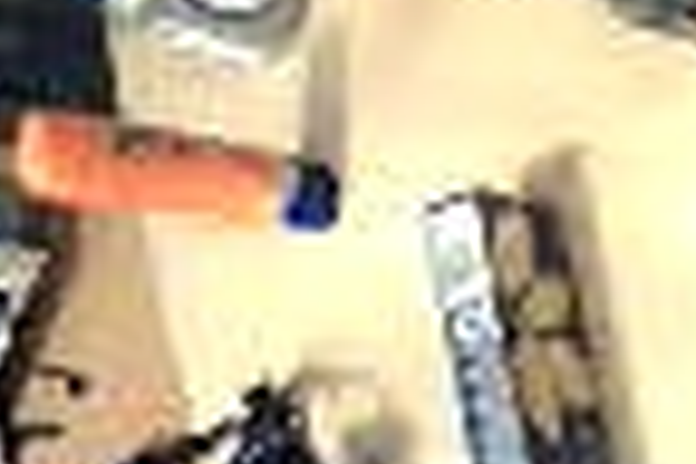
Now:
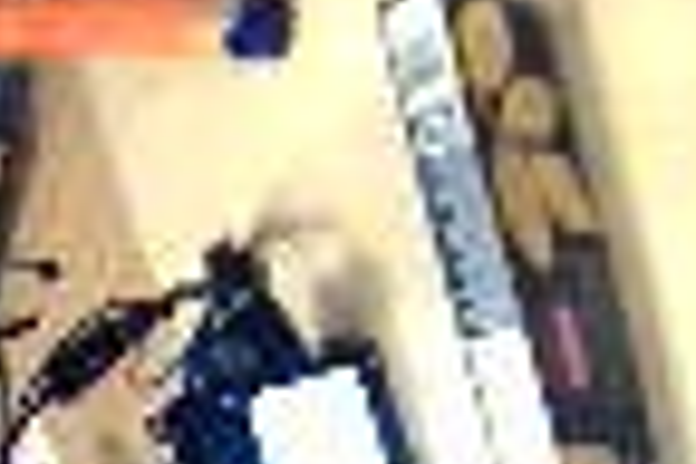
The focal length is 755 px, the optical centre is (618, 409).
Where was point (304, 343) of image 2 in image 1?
out of view
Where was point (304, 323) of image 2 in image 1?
out of view
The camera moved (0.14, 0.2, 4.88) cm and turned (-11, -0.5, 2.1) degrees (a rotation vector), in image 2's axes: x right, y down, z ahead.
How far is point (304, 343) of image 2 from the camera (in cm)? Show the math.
Match in image 1: out of view, so can't triangulate
Depth by eye ~ 38.7 cm
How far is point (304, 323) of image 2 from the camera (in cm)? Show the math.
Match in image 1: out of view, so can't triangulate
Depth by eye ~ 38.4 cm
